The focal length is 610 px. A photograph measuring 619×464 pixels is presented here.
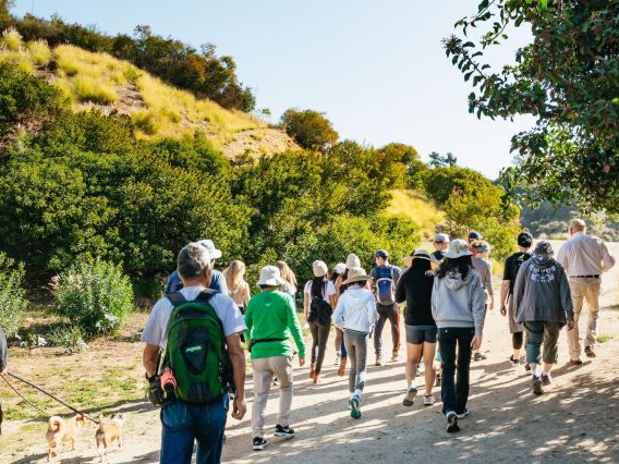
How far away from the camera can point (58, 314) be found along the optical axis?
1211 centimetres

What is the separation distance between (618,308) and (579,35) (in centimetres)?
852

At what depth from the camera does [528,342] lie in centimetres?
760

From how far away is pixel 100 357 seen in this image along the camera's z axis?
411 inches

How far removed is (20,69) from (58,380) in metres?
15.9

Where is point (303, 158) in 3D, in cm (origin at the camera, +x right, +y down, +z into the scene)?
(-20, -262, 2158)

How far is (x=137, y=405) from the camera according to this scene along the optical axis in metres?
7.98

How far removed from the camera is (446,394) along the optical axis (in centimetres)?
647

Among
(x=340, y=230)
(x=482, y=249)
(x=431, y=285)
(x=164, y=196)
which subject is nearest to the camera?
(x=431, y=285)

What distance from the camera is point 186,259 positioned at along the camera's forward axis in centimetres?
422

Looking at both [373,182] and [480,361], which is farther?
[373,182]

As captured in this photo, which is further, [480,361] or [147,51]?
[147,51]

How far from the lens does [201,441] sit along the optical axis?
13.4 feet

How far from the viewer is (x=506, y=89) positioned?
245 inches

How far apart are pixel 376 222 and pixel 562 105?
1487cm

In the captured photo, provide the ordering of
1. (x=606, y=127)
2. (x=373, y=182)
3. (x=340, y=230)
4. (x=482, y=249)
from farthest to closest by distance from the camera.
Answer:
(x=373, y=182)
(x=340, y=230)
(x=482, y=249)
(x=606, y=127)

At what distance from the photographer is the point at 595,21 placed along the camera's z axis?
5579mm

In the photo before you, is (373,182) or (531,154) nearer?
(531,154)

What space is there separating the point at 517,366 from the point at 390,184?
2254 cm

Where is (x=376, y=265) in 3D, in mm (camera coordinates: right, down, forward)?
(1092, 539, 9846)

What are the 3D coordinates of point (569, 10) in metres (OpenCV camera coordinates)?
(2.54, -2.17, 5.85)

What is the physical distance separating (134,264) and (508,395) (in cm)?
935

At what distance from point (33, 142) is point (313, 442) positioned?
48.4ft
